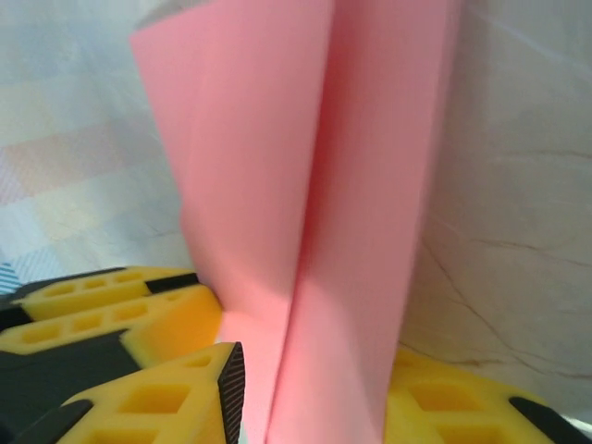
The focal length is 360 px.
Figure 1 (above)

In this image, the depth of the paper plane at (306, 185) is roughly 86 millimetres.
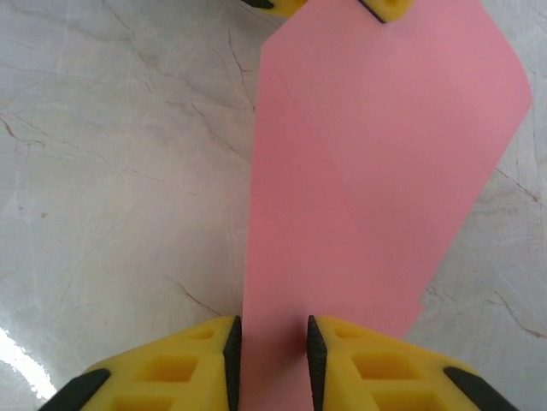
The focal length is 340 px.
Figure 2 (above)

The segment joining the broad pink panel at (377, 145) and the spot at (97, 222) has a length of 95 millimetres.
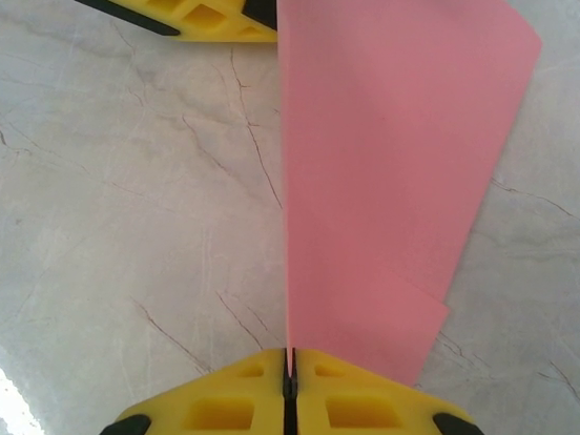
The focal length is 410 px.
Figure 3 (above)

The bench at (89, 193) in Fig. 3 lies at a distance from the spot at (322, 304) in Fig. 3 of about 77 millimetres.
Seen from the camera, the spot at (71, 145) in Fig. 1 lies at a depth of 182 millimetres.
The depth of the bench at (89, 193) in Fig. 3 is 123 millimetres.
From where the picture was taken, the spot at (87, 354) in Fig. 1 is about 93 millimetres away.
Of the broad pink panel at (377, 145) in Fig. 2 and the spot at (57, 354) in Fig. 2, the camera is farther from the broad pink panel at (377, 145) in Fig. 2.
